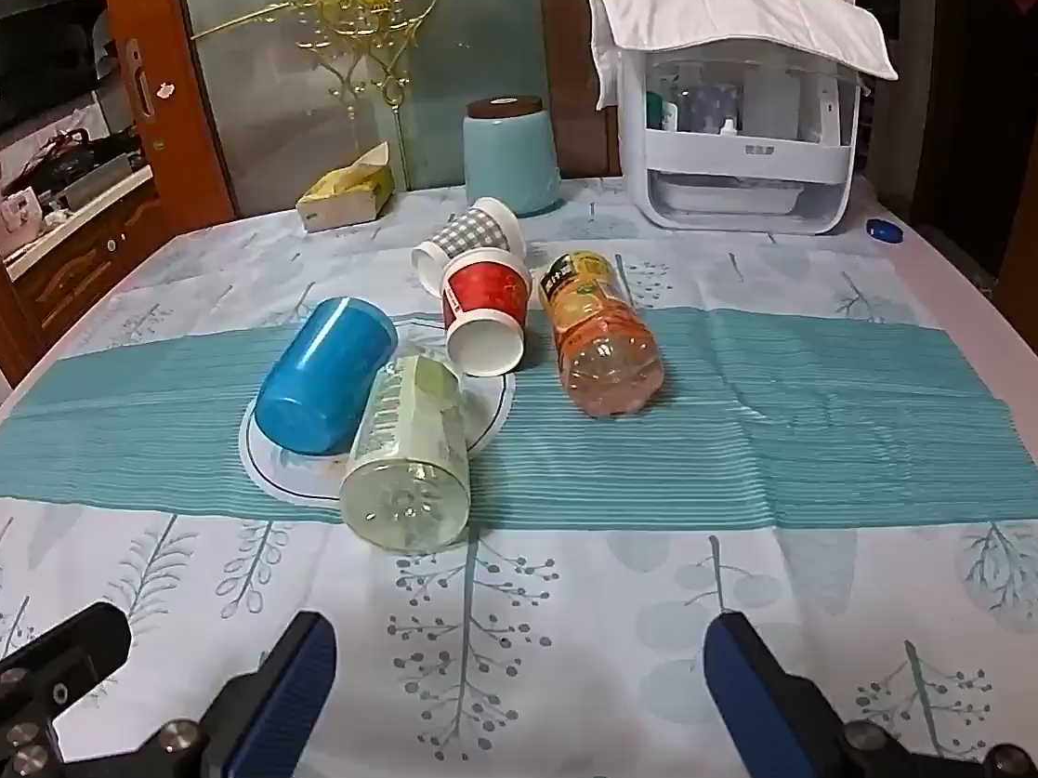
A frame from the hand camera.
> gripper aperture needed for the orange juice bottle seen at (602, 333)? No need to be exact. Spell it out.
fifty-five millimetres
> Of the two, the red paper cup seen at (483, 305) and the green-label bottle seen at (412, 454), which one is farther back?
the red paper cup
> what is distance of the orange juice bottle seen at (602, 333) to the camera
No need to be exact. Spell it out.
three hundred twenty-one millimetres
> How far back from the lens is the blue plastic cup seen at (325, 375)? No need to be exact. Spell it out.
three hundred thirty-eight millimetres
